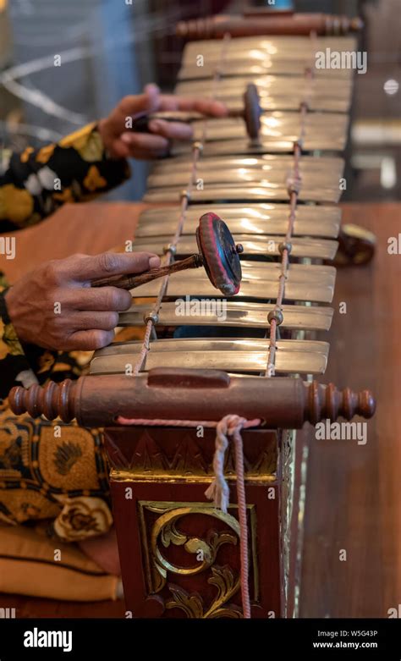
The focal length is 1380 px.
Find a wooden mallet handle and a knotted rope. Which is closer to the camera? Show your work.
Wooden mallet handle: at (148, 274), depth ≈ 146.3 cm
Knotted rope: at (220, 481), depth ≈ 129.6 cm
Compare the depths: 129.6 < 146.3
Closer: knotted rope
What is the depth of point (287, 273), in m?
1.510
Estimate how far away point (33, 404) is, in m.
1.331
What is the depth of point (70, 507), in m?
1.634
